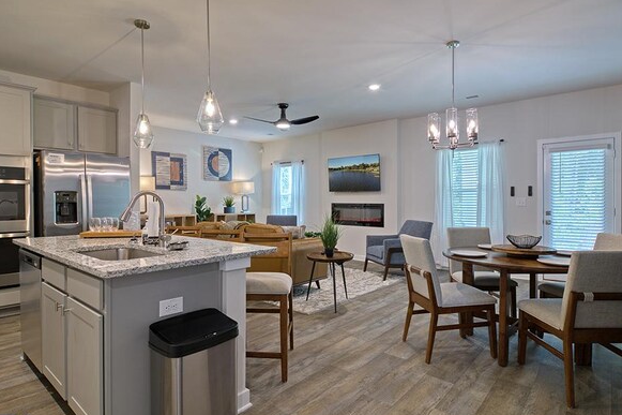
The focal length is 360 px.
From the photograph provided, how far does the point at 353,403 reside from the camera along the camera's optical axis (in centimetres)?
218

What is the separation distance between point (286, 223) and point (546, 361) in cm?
568

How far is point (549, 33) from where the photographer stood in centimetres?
322

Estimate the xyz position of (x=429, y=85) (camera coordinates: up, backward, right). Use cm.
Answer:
(156, -460, 152)

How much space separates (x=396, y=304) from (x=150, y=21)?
376 centimetres

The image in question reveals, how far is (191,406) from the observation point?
1.59 metres

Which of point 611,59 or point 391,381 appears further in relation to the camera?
point 611,59

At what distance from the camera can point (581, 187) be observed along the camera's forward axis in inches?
195

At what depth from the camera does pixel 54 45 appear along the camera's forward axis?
3.39 metres

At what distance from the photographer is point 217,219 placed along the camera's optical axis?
25.4 ft

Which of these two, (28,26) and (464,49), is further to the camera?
(464,49)

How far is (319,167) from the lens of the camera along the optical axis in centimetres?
786

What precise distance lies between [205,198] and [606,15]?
21.8 feet

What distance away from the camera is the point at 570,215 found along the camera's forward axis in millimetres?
5038

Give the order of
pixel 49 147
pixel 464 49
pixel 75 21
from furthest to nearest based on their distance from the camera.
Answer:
1. pixel 49 147
2. pixel 464 49
3. pixel 75 21

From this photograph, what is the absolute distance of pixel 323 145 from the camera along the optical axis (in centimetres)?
770

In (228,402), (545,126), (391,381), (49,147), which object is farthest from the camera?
(545,126)

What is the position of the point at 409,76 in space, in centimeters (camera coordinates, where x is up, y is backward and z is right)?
(157, -431, 118)

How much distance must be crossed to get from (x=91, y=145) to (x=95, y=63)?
3.77 ft

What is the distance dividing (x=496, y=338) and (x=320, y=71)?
321cm

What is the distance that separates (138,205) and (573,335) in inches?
193

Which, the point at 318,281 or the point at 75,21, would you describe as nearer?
the point at 75,21

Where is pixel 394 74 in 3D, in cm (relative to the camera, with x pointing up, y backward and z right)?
(156, -423, 98)
